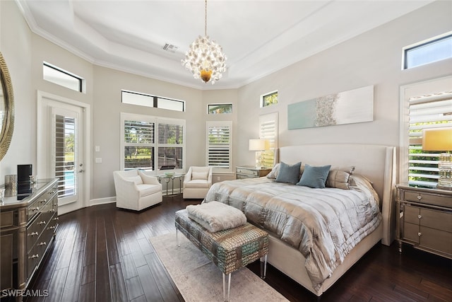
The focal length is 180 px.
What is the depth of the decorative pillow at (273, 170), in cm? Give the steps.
Endpoints: (279, 163), (267, 178)
Actual size: about 38.8 cm
Size in the image = sqrt((279 - 267)^2 + (178 - 163)^2) = 19 px
Distance from the camera = focal length * actual size / size in the image = 180 * 38.8 / 19 = 367.6 cm
